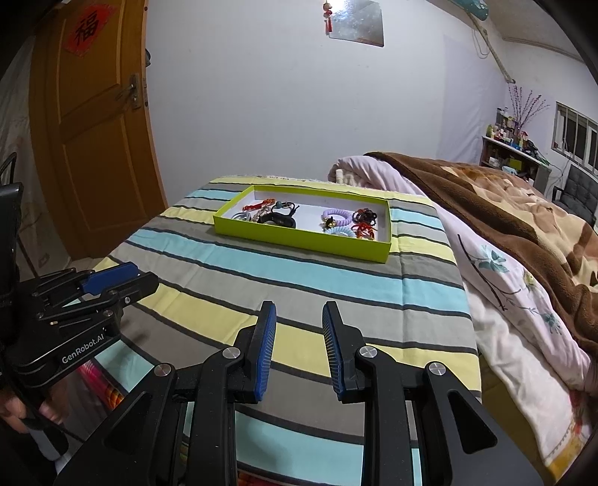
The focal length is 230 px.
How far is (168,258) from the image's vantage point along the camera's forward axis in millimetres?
320

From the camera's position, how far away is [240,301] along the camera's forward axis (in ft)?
0.84

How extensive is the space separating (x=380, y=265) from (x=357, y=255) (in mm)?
35

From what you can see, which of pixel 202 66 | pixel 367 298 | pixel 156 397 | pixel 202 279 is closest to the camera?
pixel 156 397

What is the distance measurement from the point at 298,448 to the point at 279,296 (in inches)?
6.64

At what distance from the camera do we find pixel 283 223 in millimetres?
372

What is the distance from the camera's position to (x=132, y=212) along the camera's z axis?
101.0cm

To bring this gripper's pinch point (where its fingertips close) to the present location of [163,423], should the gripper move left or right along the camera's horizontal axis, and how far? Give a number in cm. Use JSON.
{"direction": "left", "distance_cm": 4.0}

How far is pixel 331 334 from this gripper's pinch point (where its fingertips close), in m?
0.04

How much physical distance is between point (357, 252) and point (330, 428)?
0.22 m

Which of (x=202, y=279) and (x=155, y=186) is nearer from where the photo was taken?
(x=202, y=279)

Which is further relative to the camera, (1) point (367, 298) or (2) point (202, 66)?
(2) point (202, 66)

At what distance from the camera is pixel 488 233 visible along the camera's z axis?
46.4 centimetres

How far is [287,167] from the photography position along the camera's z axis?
140.2 centimetres

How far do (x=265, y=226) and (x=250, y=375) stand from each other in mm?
270

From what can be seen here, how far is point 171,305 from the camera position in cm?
24.5

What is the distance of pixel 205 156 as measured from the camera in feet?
4.06

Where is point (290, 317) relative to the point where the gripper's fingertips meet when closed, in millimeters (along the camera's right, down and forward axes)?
(-8, 34, 108)

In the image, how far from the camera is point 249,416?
14.9 cm

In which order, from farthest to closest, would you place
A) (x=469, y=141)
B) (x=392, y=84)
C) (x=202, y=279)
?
(x=469, y=141), (x=392, y=84), (x=202, y=279)

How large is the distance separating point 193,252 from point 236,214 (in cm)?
11.3

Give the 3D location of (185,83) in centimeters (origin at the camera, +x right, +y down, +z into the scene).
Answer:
(-63.8, -95.1, 93.1)

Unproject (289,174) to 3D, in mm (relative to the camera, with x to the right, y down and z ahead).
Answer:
(-54, -495, 1430)

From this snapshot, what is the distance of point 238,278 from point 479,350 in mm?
449

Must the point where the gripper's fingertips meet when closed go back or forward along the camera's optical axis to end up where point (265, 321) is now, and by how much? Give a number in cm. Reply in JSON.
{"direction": "back", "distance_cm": 2.9}

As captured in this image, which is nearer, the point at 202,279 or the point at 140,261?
the point at 202,279

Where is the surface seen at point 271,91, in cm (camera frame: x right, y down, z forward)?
(-15.2, -92.2, 108.8)
